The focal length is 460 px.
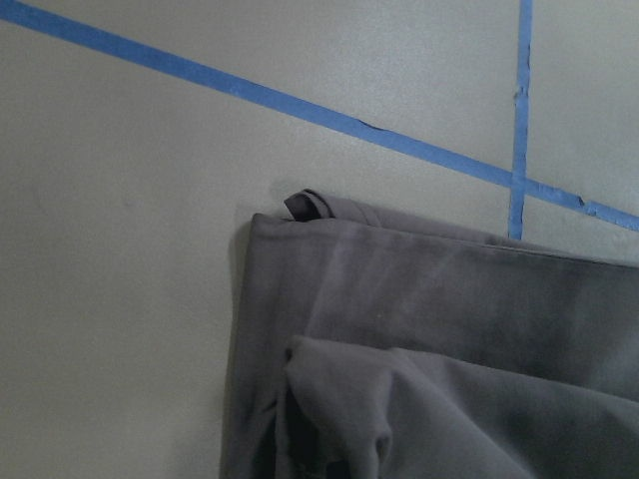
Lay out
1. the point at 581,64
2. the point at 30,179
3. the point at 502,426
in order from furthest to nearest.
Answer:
the point at 581,64 → the point at 502,426 → the point at 30,179

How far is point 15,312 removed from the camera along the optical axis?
17.0 cm

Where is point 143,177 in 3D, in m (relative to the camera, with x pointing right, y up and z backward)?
(-0.074, 0.027, -0.194)

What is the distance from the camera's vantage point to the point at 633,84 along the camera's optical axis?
0.322 metres

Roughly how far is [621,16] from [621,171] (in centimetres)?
12.1

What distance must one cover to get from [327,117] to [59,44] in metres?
0.120

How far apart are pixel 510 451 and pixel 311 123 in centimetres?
18.7

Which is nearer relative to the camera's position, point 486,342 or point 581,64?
point 486,342

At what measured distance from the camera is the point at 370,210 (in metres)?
0.225

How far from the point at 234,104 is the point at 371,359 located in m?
0.129

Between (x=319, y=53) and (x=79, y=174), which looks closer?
(x=79, y=174)

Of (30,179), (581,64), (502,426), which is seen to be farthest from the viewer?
(581,64)

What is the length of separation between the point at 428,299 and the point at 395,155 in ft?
0.249

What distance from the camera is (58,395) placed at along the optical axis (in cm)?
17.1

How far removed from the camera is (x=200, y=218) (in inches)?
7.86

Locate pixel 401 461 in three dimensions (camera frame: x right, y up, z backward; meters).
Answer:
(0.033, -0.090, -0.190)

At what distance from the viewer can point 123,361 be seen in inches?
7.10

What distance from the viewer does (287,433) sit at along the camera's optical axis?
0.586ft

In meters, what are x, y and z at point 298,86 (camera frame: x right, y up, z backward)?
(-0.011, 0.076, -0.227)

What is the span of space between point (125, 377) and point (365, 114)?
165mm

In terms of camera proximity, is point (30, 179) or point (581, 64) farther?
point (581, 64)

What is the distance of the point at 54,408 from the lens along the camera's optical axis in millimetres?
169

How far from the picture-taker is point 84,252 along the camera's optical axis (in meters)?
0.182
